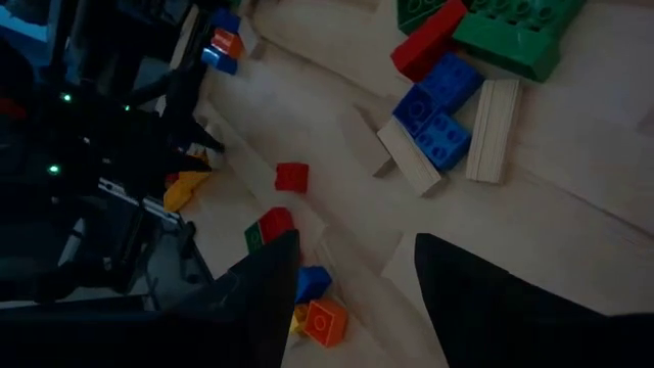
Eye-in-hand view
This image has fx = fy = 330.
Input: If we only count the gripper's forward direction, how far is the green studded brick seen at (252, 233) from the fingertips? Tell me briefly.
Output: Roughly 253 mm ahead of the tips.
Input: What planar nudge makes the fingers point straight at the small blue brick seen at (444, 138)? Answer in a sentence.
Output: Move 74 mm to the right and 2 mm up to align with the small blue brick seen at (444, 138).
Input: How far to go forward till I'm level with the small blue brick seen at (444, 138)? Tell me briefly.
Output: Estimated 150 mm.
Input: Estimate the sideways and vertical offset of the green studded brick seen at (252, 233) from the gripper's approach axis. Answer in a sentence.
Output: The in-plane displacement from the gripper axis to the green studded brick seen at (252, 233) amounts to 103 mm to the left and 135 mm down.
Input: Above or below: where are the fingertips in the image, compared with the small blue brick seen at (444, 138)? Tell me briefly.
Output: The fingertips appear below the small blue brick seen at (444, 138) in the image.
